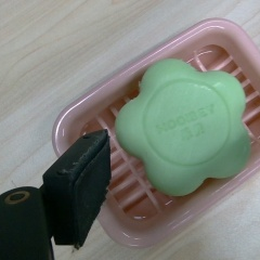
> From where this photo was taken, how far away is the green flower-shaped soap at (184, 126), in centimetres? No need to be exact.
10cm.
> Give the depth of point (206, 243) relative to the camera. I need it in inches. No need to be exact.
Its depth is about 6in.
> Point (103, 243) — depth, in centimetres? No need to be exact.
Looks like 15cm.
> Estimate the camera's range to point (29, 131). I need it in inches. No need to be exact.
Depth: 7in.
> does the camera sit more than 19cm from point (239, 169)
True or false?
false
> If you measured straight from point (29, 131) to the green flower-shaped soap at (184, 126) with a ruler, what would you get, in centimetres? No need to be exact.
Estimated: 11cm.
